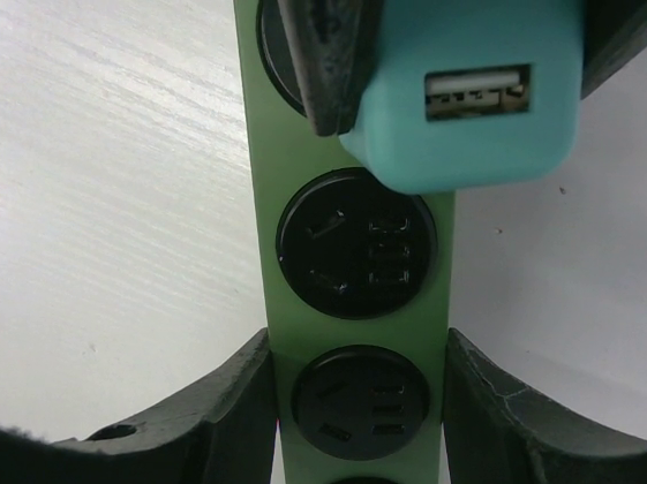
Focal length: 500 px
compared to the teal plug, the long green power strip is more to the left in this shot.
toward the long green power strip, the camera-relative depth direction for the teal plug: farther
